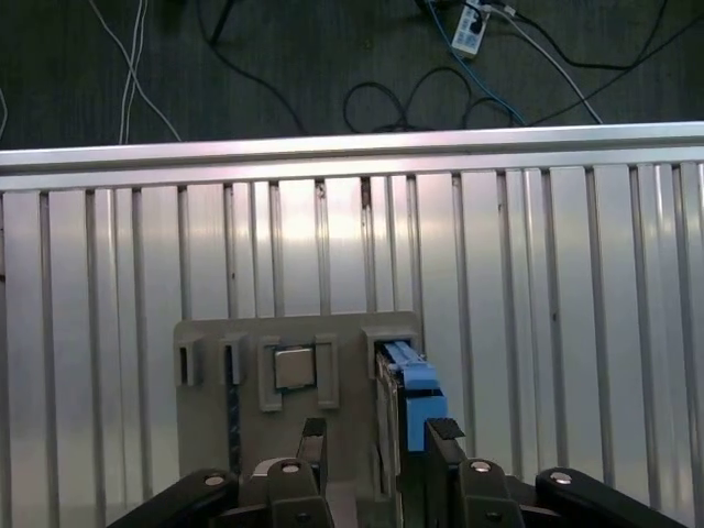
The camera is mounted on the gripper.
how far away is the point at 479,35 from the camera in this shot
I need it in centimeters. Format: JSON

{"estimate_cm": 122.9}

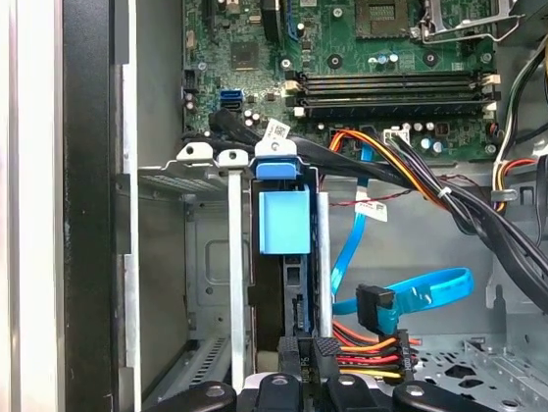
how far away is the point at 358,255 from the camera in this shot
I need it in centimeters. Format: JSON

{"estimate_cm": 31.9}

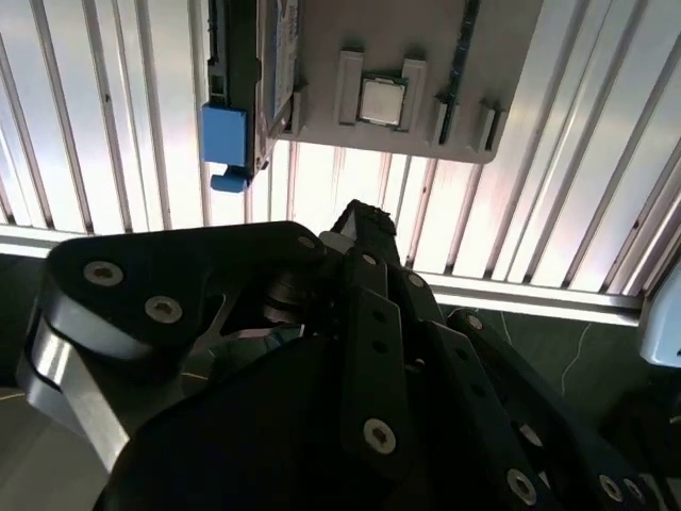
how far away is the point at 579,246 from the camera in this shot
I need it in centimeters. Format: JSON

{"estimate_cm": 40.3}

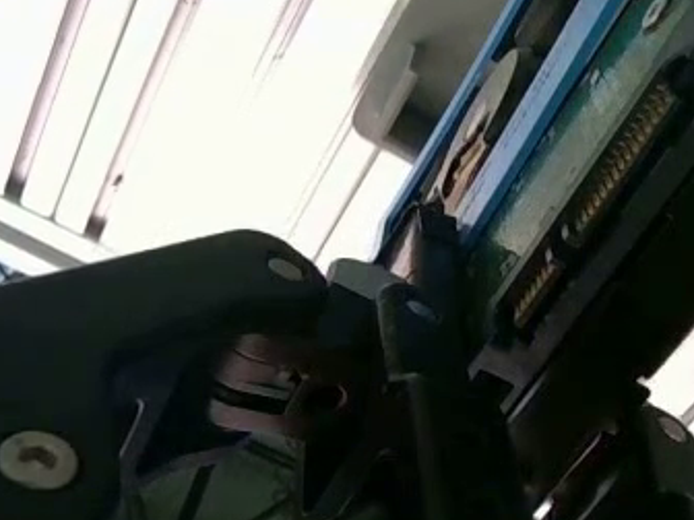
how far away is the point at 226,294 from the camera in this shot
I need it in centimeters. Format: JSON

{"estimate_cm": 10.2}

